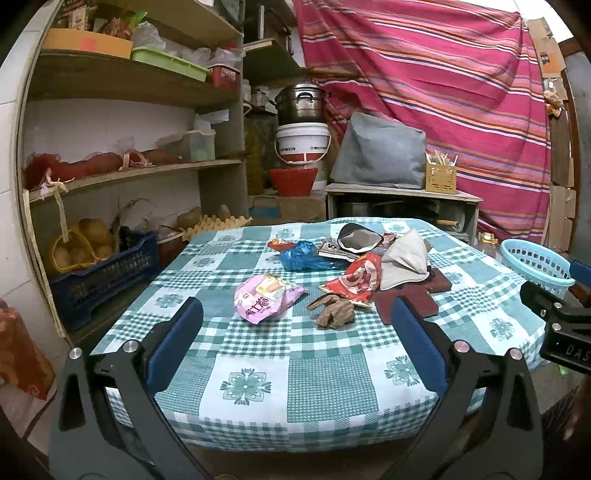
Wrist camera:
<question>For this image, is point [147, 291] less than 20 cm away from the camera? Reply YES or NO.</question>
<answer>NO</answer>
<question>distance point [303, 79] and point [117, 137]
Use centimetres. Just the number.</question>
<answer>117.0</answer>
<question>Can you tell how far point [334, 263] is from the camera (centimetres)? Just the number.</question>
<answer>40.5</answer>
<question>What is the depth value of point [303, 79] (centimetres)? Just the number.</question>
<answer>123.4</answer>
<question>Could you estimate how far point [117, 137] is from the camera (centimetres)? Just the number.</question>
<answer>54.7</answer>
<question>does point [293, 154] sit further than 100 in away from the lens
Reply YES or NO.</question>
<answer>NO</answer>
